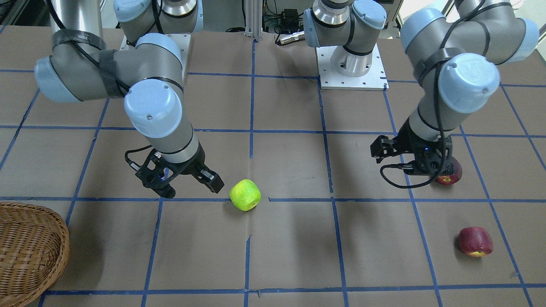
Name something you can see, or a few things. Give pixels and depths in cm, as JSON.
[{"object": "aluminium frame post", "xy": [253, 12], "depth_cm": 109.9}, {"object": "silver metal cylinder", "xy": [291, 37], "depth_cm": 117.5}]
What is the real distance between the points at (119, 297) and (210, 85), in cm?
69.7
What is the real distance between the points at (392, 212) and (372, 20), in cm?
58.6
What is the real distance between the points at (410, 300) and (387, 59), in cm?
86.3
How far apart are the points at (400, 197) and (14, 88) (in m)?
1.307
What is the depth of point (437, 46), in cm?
46.6
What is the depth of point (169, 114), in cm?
43.4
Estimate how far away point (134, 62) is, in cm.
48.3
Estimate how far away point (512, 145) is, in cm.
99.0
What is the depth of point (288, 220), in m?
0.828
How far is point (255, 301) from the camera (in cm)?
72.0
